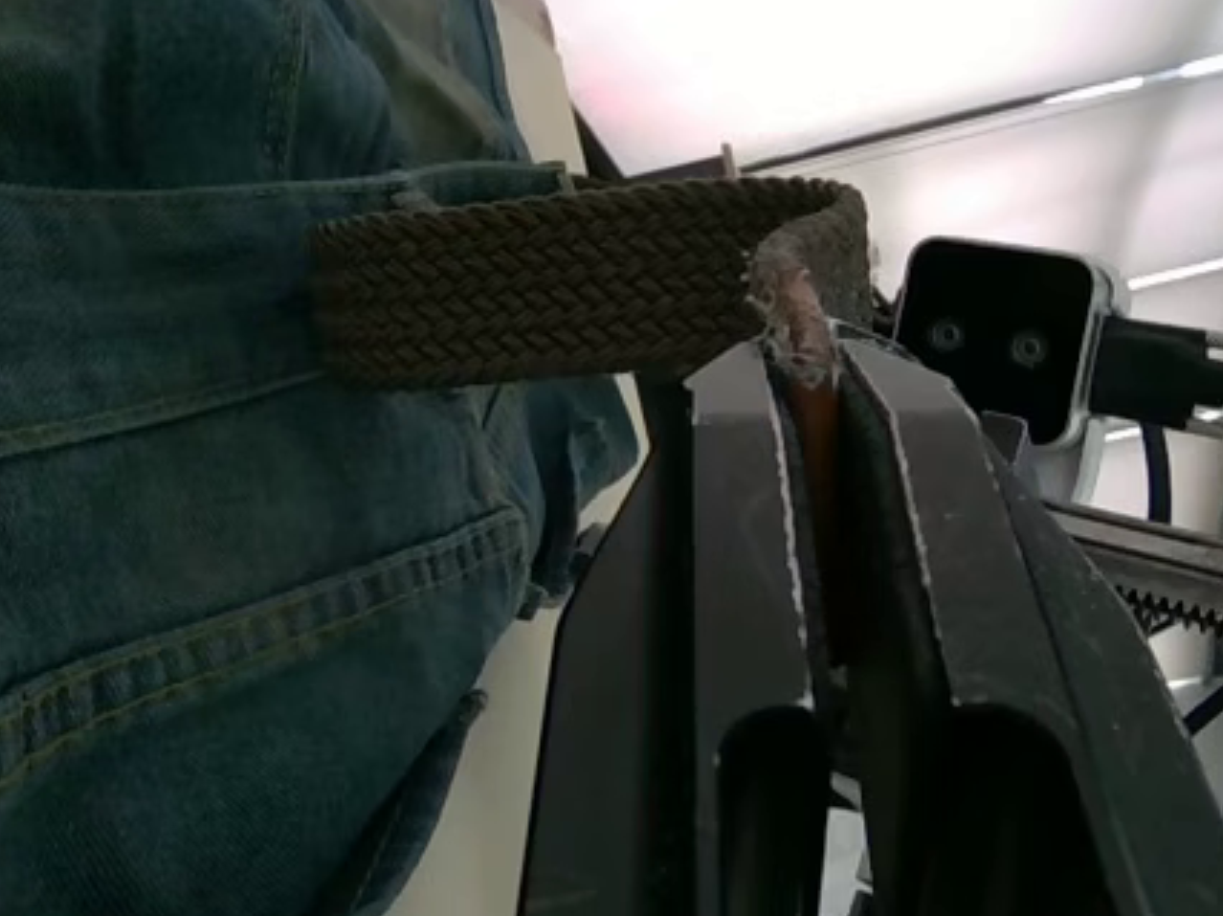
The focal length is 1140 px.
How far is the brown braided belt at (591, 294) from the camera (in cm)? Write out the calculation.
True span ≈ 3.3 cm
Opposite edges: (588, 184), (594, 370)
Span in the image = √((594 - 588)² + (370 - 184)²) = 186 px
Distance = focal length · true span / span in the image = 1140 · 3.3 / 186 = 20.2 cm
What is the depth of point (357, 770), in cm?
21.9
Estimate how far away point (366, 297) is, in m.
0.240
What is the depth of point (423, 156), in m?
0.390
